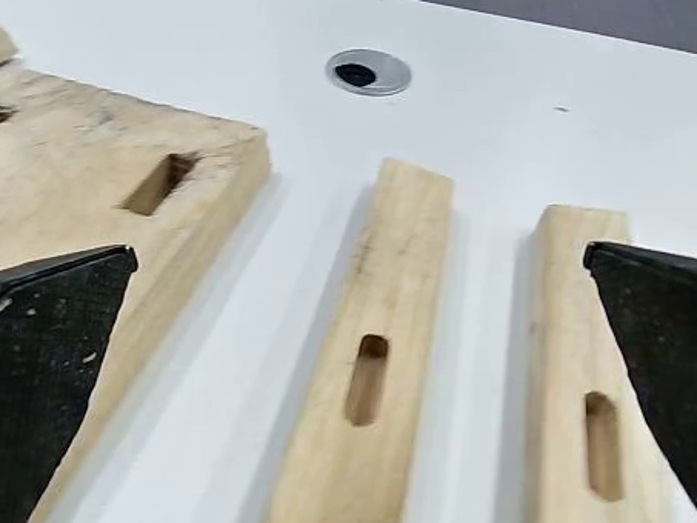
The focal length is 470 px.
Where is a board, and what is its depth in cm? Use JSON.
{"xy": [334, 506], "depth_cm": 12.2}
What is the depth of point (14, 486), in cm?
6.3
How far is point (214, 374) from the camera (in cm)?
16.5
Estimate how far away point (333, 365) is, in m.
0.150
